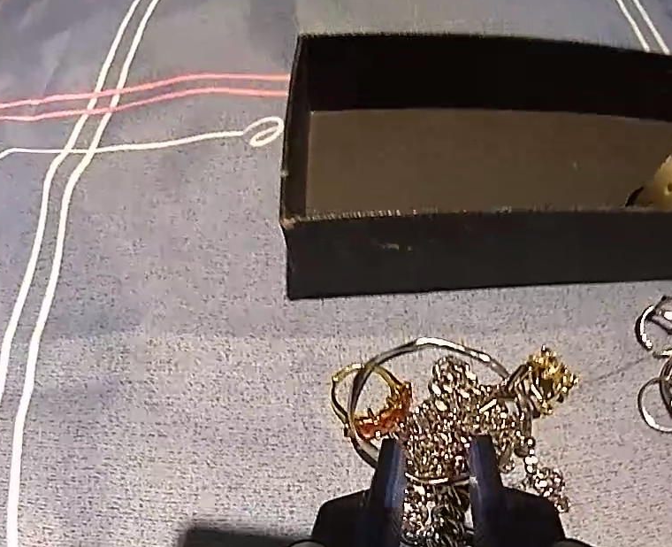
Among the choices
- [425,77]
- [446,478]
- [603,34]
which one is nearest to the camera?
[446,478]

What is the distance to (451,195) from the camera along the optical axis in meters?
0.206

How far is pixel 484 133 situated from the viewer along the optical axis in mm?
223

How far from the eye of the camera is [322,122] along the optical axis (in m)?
0.230

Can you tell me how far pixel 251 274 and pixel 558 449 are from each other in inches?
4.64

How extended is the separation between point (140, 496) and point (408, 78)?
0.612 feet

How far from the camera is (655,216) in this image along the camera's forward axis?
0.148 metres

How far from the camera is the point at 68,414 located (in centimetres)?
16.0

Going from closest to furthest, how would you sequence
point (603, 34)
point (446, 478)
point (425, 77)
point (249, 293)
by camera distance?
point (446, 478), point (249, 293), point (425, 77), point (603, 34)

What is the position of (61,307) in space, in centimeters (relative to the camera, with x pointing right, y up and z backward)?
(-10.3, -1.1, -18.4)

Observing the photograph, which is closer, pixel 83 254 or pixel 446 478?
pixel 446 478

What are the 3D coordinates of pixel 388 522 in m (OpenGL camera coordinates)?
(0.008, -0.041, -0.082)

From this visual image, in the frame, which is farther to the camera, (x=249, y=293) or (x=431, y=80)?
(x=431, y=80)

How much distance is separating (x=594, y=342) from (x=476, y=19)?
198 millimetres

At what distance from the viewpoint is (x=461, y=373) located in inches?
6.48

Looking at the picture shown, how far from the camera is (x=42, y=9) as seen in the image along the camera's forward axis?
31.3cm

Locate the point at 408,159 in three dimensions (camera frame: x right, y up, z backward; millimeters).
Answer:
(29, 46, -217)

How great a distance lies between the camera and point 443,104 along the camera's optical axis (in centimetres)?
22.9

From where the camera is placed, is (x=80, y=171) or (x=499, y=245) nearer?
(x=499, y=245)

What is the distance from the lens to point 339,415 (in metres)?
0.159

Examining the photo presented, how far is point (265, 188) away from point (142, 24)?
0.523ft

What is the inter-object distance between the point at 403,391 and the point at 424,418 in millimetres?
11

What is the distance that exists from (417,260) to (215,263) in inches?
2.90
